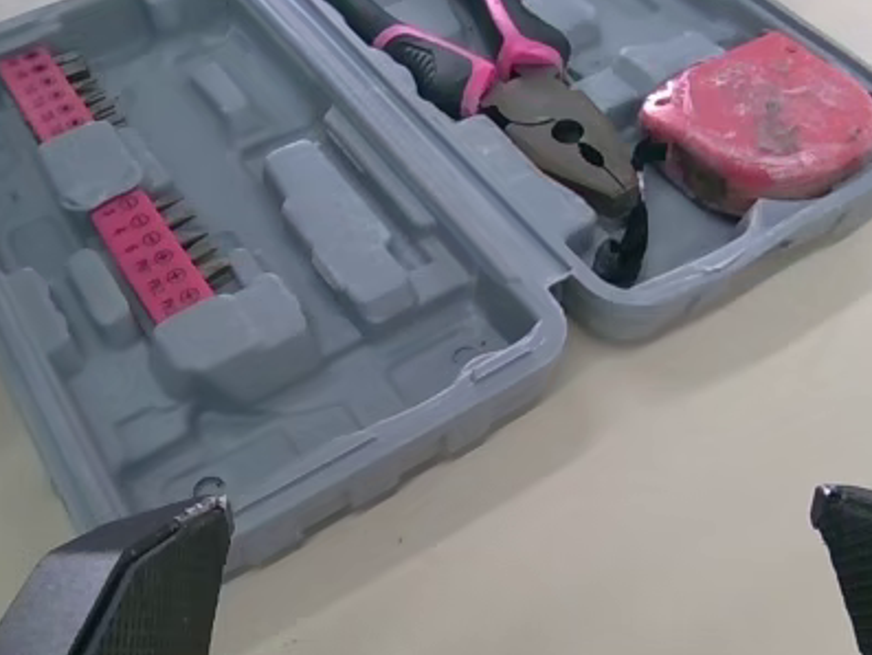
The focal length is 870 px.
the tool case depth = 22 cm
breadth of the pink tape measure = 6 cm
